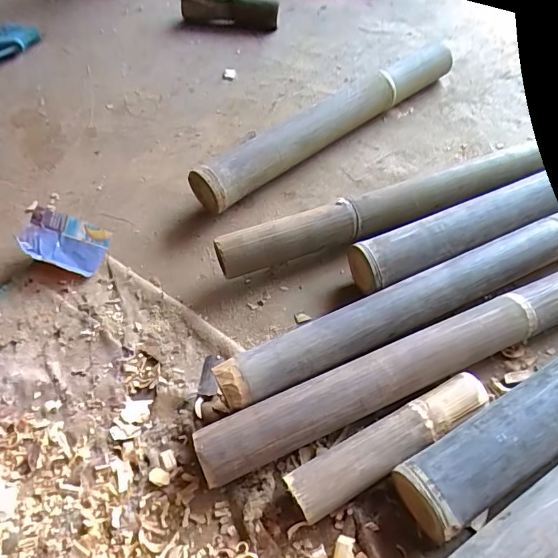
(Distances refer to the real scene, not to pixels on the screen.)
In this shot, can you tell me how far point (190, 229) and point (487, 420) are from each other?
0.49 m

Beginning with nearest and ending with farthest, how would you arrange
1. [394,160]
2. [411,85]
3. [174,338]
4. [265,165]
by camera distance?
1. [174,338]
2. [265,165]
3. [394,160]
4. [411,85]

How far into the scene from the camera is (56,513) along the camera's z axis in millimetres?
470

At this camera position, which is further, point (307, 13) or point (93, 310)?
point (307, 13)

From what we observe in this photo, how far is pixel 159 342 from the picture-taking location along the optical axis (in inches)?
23.21

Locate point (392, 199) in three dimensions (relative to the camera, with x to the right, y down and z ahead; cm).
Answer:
(16.5, -11.6, 64.6)

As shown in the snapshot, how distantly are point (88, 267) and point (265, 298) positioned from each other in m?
0.27

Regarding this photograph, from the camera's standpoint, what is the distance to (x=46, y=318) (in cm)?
61.6

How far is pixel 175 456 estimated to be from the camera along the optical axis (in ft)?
1.64

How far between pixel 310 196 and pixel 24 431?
53.1 centimetres

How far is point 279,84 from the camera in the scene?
0.94 m

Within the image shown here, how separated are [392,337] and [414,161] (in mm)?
387

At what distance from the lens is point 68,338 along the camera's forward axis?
0.60 meters

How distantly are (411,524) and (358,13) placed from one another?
1.12m

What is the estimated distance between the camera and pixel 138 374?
564 mm

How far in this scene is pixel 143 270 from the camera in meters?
0.67

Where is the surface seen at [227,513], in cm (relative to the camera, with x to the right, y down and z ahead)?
(-5.5, 24.8, 46.7)

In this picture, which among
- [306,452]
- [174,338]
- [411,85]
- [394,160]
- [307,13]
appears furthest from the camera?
[307,13]

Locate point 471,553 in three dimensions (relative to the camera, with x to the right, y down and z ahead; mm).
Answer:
(164, 235, 378)

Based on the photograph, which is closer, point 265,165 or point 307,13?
point 265,165

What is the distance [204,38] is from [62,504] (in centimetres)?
98.4

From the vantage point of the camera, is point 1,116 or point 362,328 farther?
point 1,116

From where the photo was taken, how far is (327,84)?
929mm
